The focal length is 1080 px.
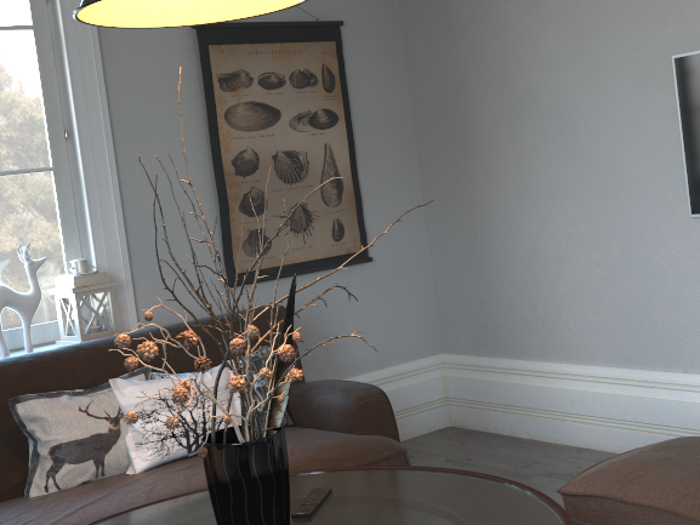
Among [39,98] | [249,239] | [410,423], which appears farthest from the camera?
[410,423]

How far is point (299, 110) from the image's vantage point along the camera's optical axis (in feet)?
15.9

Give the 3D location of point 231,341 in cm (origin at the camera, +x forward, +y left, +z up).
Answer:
(226, 25, -16)

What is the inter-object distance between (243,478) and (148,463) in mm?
1277

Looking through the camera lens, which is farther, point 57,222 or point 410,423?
point 410,423

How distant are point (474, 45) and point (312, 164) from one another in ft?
3.01

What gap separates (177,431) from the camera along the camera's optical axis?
3.46 metres

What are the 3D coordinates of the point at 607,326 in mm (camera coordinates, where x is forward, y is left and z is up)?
(4471, -1072, -267)

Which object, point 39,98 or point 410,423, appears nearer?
point 39,98

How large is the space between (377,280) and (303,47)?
115 cm

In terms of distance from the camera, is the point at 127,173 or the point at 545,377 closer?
the point at 127,173

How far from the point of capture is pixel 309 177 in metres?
4.87

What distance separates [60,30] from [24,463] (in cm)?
175

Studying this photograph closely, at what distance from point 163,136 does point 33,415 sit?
1538 mm

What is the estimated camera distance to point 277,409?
2.33m

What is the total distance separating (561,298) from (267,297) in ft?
4.22

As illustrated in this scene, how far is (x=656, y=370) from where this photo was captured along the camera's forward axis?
430 centimetres

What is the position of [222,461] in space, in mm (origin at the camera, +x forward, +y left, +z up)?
(2231, 261, -408)

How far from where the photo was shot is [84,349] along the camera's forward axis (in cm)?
368

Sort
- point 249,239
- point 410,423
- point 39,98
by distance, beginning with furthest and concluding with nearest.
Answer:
1. point 410,423
2. point 249,239
3. point 39,98

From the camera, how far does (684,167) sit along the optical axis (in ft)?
13.1

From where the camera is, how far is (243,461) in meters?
2.22

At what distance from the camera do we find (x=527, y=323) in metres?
4.85
